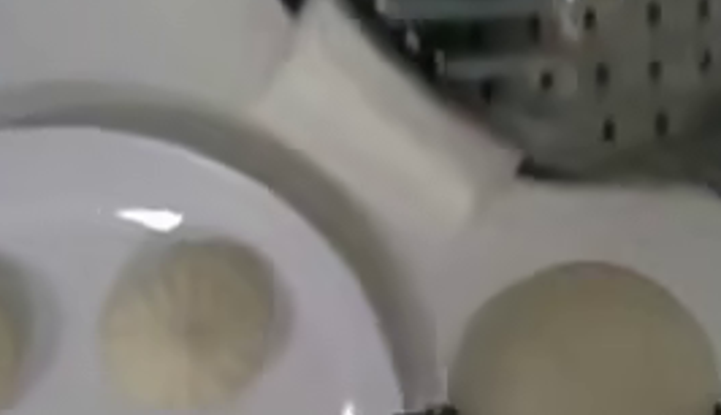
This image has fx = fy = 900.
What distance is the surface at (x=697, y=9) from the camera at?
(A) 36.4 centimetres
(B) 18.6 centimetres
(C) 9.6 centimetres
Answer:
(A) 36.4 centimetres
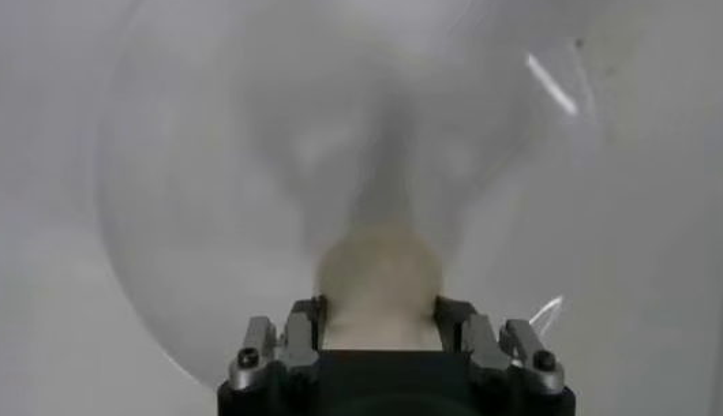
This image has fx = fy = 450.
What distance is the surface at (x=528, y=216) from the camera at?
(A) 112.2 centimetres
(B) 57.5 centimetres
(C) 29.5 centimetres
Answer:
(C) 29.5 centimetres
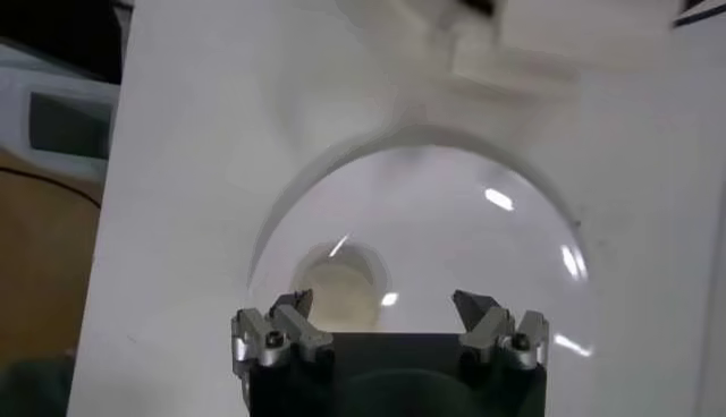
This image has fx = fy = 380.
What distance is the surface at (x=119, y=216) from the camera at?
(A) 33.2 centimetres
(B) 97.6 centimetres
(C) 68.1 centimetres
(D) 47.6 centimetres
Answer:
(A) 33.2 centimetres
